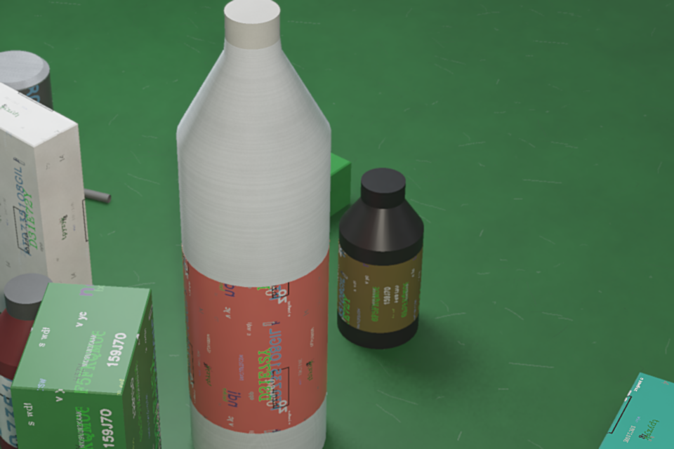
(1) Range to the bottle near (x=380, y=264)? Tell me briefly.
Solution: Looks like 1092 millimeters.
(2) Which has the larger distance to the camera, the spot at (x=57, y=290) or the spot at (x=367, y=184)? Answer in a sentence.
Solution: My answer is the spot at (x=367, y=184).
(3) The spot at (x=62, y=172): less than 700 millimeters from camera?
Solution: no
